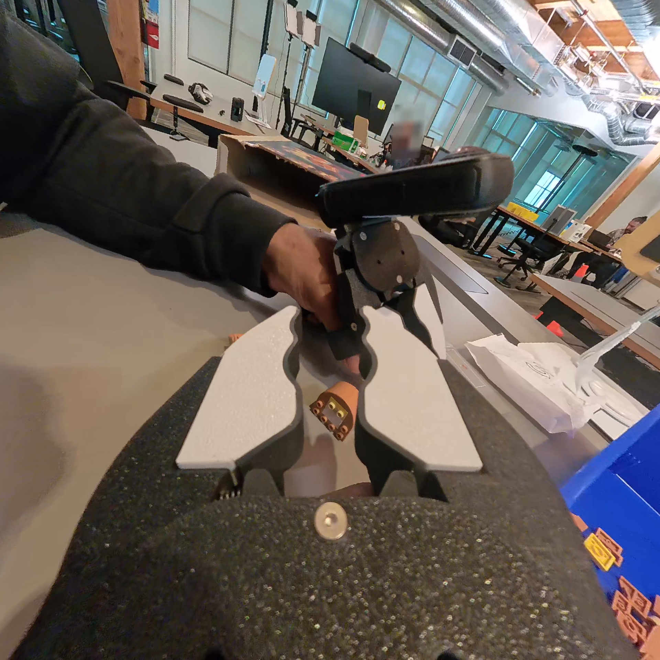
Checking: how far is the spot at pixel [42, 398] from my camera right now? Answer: 6.0 in
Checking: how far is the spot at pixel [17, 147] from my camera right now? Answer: 8.5 in
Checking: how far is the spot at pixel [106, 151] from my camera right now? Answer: 9.3 in
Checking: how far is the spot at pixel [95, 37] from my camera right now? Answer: 60.2 in
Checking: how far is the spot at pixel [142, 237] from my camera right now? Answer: 9.8 in
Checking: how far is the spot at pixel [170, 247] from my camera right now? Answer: 9.9 in
